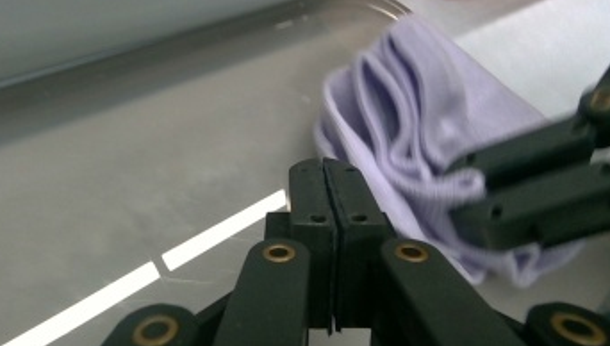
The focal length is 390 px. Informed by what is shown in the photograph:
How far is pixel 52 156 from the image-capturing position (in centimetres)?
11.8

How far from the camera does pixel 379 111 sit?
0.127 m

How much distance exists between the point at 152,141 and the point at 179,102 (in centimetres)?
2.0

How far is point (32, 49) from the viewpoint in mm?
119

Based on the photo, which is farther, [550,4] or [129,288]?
[550,4]

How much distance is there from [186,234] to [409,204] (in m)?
0.067

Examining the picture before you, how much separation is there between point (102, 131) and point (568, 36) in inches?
10.72

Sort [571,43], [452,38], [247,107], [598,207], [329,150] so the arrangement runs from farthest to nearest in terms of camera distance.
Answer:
[571,43], [452,38], [247,107], [329,150], [598,207]

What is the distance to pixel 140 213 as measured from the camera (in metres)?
0.118

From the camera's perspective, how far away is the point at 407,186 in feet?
0.360

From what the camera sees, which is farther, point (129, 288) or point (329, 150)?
point (329, 150)

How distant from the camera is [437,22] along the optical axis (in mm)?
218

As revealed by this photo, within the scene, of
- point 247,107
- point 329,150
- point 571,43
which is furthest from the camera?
point 571,43

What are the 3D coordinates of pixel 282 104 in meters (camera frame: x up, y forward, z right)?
(0.028, 0.156, -0.009)

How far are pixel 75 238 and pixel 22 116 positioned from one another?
0.156 ft

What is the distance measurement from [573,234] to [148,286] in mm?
115

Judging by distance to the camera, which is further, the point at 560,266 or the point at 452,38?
the point at 452,38

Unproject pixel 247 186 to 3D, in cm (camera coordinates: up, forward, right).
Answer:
(-0.5, 13.3, -2.0)

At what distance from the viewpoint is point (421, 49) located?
13.2 cm

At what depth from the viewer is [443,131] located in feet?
0.423

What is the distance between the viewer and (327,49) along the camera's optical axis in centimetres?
18.0

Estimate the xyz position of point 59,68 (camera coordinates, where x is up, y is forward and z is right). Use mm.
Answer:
(37, 131, -87)

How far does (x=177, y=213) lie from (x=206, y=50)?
0.241 ft
